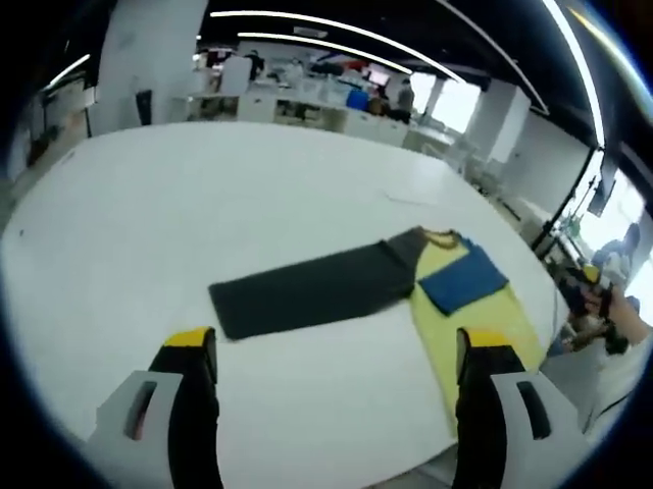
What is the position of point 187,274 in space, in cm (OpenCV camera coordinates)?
(-21.6, 5.3, 26.0)

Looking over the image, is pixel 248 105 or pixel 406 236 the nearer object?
pixel 406 236

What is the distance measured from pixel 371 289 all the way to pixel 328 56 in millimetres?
9623

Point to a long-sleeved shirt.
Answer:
[464,326]

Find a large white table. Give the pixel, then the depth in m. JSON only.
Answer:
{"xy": [184, 204], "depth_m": 0.363}

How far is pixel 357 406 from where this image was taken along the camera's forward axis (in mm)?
193

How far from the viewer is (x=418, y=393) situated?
8.43 inches

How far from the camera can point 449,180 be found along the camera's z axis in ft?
3.13

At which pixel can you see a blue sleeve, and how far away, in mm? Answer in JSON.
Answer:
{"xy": [464, 280], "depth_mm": 402}

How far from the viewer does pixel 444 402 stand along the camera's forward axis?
204 mm

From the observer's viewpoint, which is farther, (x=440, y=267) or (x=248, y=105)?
(x=248, y=105)

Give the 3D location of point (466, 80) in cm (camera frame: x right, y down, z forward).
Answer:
(392.8, -471.5, 425.8)

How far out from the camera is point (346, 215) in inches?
18.62

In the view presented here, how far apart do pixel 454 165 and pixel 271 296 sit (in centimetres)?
265.4

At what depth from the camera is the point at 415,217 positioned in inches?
21.85

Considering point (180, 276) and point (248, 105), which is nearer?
point (180, 276)

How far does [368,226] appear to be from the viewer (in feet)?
1.52

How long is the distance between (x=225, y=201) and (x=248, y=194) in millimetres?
55

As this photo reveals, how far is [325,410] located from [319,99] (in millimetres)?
2545

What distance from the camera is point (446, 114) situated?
5.58 m
